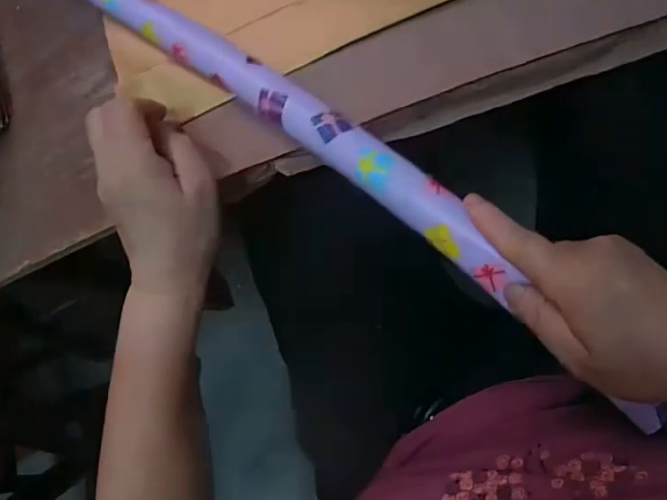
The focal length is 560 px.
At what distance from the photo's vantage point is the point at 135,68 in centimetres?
39.0

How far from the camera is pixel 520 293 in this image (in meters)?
0.29

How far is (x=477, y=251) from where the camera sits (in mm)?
307

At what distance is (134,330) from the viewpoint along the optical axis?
0.34m

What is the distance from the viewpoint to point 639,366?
0.756 feet
